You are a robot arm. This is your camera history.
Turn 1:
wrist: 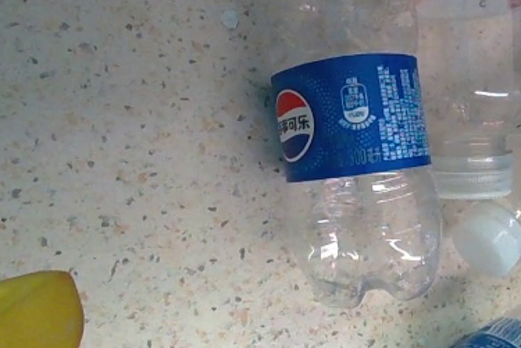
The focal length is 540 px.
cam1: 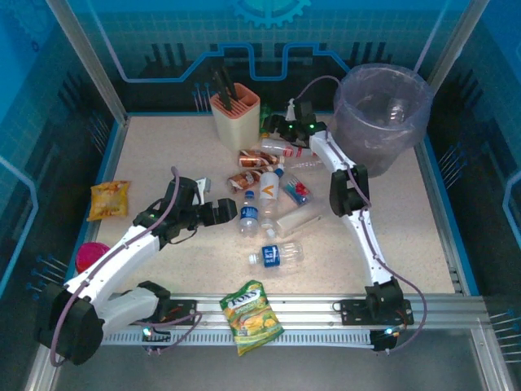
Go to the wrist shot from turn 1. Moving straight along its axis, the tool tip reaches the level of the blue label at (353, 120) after 9.5 cm.
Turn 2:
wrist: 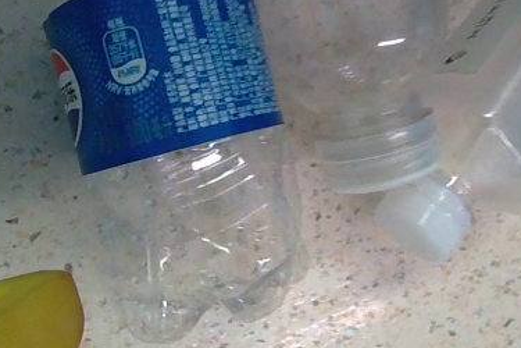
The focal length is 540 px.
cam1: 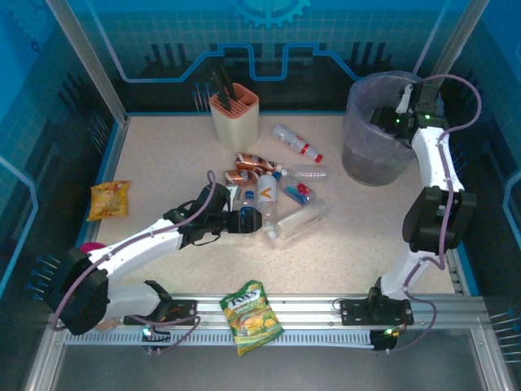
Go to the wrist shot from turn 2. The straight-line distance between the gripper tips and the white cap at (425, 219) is 9.1 cm.
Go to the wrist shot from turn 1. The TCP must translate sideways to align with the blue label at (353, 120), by 0.2 cm to the right.
